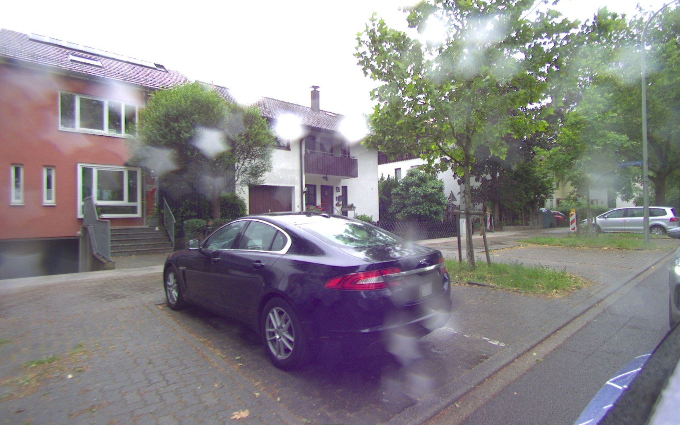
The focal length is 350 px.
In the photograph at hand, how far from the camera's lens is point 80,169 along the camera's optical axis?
13.7 metres

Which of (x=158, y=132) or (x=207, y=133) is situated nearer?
(x=158, y=132)

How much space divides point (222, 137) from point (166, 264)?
22.6 feet

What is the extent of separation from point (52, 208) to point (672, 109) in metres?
36.5

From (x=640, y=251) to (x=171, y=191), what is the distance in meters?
17.0

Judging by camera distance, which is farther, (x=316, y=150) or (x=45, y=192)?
(x=316, y=150)

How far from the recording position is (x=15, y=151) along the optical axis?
12.6 metres

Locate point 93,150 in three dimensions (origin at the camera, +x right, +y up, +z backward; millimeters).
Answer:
(-9690, 2240, -14093)

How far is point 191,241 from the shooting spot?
4.71 meters

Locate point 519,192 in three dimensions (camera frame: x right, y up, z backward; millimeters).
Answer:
(12633, 1089, -24207)

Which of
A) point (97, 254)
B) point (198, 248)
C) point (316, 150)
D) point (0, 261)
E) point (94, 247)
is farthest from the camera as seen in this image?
point (316, 150)

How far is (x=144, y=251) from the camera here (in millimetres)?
11678

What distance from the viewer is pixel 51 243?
13.5 m

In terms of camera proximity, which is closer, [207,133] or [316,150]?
[207,133]

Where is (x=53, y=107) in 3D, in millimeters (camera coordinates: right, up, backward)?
(-10702, 3682, -13332)

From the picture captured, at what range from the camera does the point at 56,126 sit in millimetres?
13382

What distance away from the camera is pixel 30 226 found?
1281 cm

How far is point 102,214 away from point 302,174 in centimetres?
867

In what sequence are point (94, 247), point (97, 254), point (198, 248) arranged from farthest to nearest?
point (94, 247) → point (97, 254) → point (198, 248)

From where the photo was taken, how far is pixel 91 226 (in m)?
11.6

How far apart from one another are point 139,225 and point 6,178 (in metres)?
4.43

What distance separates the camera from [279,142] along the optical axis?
17168 millimetres

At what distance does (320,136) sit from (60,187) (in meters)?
12.2
